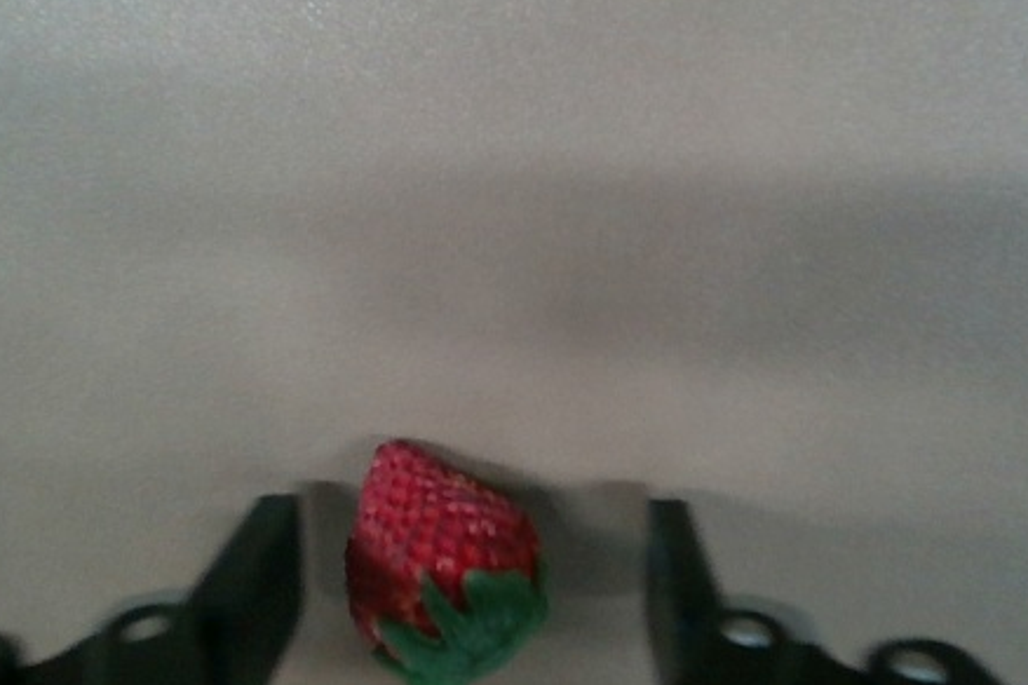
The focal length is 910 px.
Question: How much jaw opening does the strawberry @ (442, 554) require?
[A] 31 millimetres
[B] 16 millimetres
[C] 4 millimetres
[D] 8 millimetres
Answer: A

